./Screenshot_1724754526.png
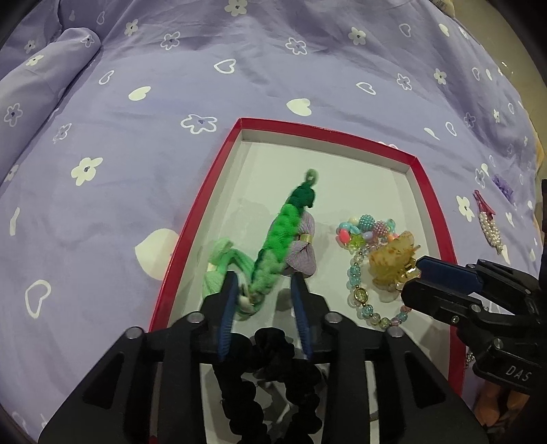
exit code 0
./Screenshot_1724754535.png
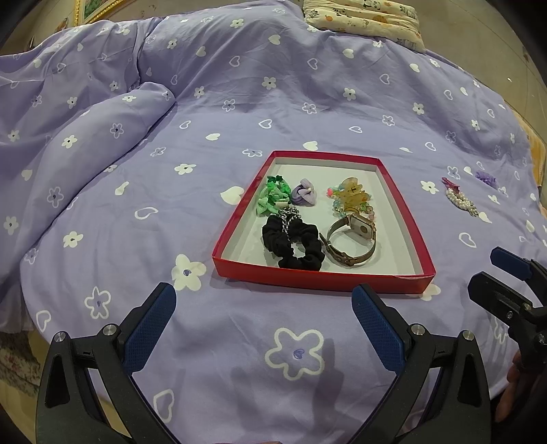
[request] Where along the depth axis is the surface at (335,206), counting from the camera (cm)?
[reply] It's about 27.4 centimeters away.
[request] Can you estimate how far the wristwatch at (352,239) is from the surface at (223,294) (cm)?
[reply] approx 15.3 centimeters
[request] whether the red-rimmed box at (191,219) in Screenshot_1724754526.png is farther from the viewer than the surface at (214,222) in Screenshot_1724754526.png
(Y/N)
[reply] N
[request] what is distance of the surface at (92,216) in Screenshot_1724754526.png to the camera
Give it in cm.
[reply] 14.5 centimeters, roughly.
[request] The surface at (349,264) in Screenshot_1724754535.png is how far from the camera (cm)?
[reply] The depth is 19.7 centimeters.
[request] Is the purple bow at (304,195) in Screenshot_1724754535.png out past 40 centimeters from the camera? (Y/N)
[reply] N
